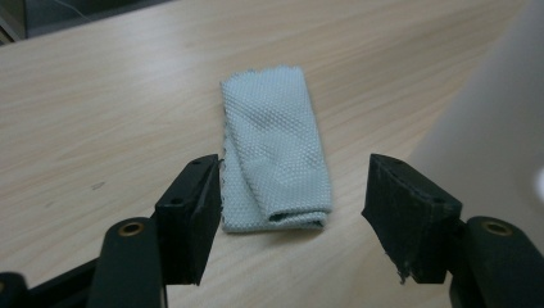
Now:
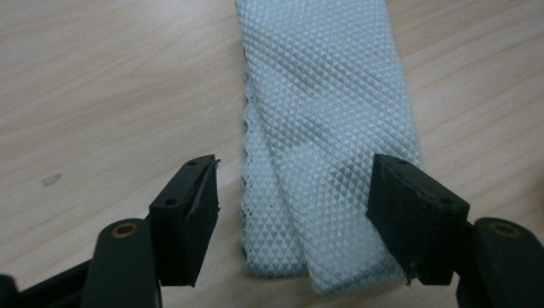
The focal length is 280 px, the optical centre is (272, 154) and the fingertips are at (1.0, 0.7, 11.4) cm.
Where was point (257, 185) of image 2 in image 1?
[231, 182]
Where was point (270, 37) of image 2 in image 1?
[240, 101]
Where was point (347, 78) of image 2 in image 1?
[283, 123]
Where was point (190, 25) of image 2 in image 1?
[190, 94]
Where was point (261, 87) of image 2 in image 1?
[235, 127]
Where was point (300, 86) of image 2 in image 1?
[257, 127]
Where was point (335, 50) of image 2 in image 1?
[276, 108]
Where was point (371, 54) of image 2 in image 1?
[296, 109]
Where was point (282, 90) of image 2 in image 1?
[247, 129]
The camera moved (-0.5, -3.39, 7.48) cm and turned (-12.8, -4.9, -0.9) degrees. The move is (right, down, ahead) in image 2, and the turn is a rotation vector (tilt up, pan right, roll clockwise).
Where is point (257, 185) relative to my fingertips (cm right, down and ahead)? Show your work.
In image 1: (231, 182)
Lens distortion: small
Without the rotation = (231, 182) rotated by (12.8, 4.9, 0.9) degrees = (255, 119)
Parallax in y = 119 - 185 = -66 px
Pixels from centre = 119 - 154 = -35 px
Depth = (focal length × move down - pixels from centre × move ahead) / parallax = (280 × (-3.39) - (-35) × 7.48) / (-66) = (-949.2 - (-261.8)) / (-66) = -687.4 / (-66) = 10.4 cm
Right of the camera = (x - centre x) × depth / focal length = (257 - 272) × 10.4 / 280 = -0.6 cm
Down from the camera = (y - centre y) × depth / focal length = (185 - 154) × 10.4 / 280 = 1.2 cm
From the fingertips = (right, down, depth) - fingertips = (-0.6, 1.2, 10.4) - (1.0, 0.7, 11.4) = (-1.6, 0.5, -1.0) cm
Between the fingers? yes
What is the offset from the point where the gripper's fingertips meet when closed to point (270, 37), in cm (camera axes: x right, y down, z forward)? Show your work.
In image 1: (240, 101)
Lens distortion: small
Without the rotation = (240, 101) rotated by (12.8, 4.9, 0.9) degrees = (264, 32)
Parallax in x = 264 - 270 = -6 px, too small to triangulate
Depth ≈ 11.7 cm
Right of the camera = (x - centre x) × depth / focal length = (270 - 272) × 11.7 / 280 = -0.1 cm
Down from the camera = (y - centre y) × depth / focal length = (37 - 154) × 11.7 / 280 = -4.9 cm
From the fingertips = (right, down, depth) - fingertips = (-0.1, -4.9, 11.7) - (1.0, 0.7, 11.4) = (-1.1, -5.6, 0.3) cm
Between the fingers? no
